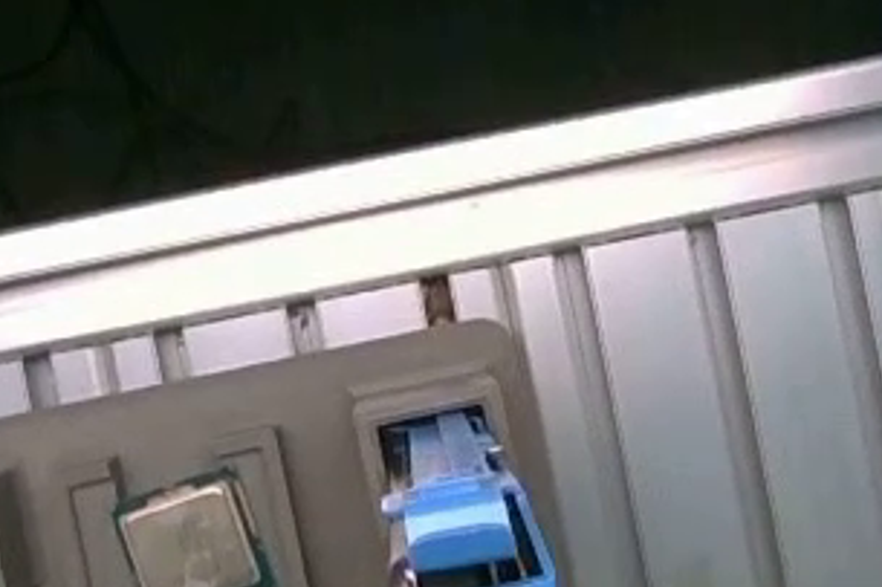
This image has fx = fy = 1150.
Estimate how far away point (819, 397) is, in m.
0.334
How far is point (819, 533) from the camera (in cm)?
33.4
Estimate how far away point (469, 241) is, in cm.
33.6
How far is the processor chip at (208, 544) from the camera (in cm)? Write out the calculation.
True span ~ 3.4 cm
Opposite edges: (134, 569), (250, 530)
Apparent span = sqrt((250 - 134)**2 + (569 - 530)**2) = 122 px
Distance from the camera = focal length * true span / apparent span = 1150 * 3.4 / 122 = 32.0 cm
